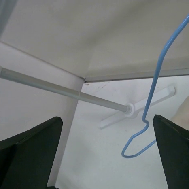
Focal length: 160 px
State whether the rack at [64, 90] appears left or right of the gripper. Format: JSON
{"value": "left"}
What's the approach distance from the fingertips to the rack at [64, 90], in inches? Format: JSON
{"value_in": 7.7}
